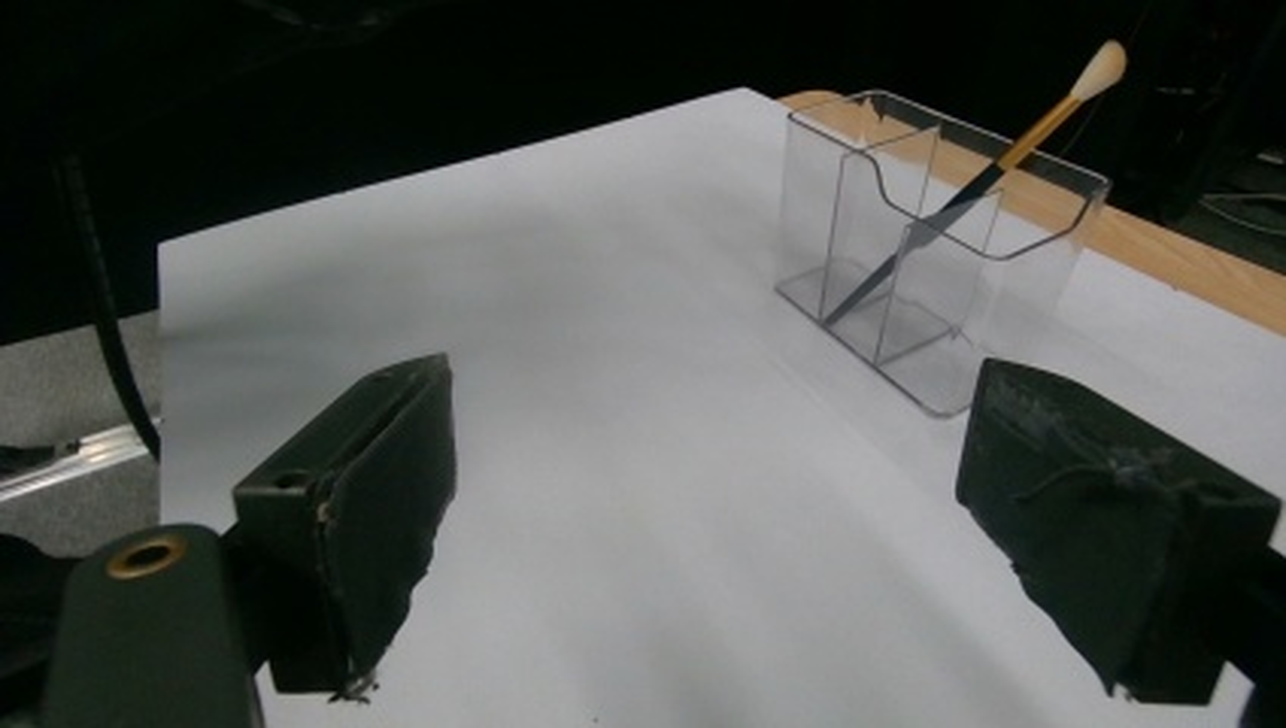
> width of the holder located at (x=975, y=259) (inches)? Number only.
5.1
